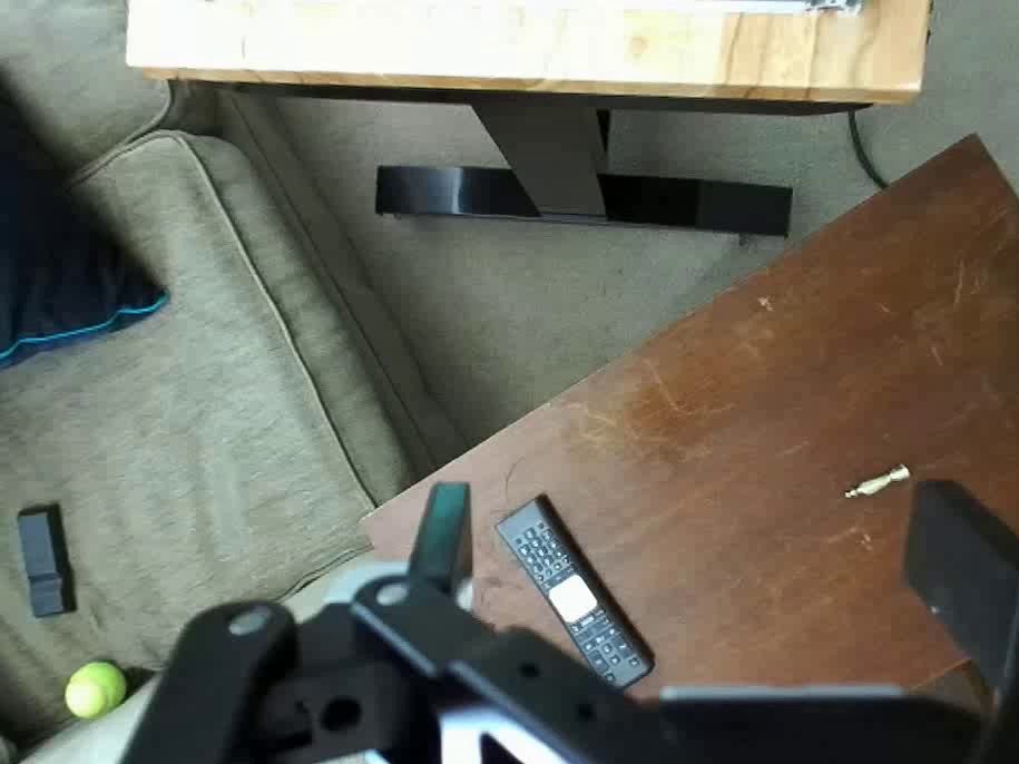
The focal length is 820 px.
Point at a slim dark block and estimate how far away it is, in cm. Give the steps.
Pixel: (45, 560)
Edges: (35, 506), (56, 614)
Apparent size = sqrt((56 - 35)^2 + (614 - 506)^2) = 110 px
True size: about 12.8 cm
Depth = focal length * true size / apparent size = 820 * 12.8 / 110 = 95.4 cm
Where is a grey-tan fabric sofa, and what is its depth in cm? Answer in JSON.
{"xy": [155, 412], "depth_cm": 94.1}
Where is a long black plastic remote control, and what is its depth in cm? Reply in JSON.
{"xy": [574, 601], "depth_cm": 74.5}
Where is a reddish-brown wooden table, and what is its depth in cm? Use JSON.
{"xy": [770, 391], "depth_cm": 73.5}
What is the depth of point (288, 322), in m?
0.949
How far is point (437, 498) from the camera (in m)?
0.149
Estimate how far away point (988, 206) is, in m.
0.704
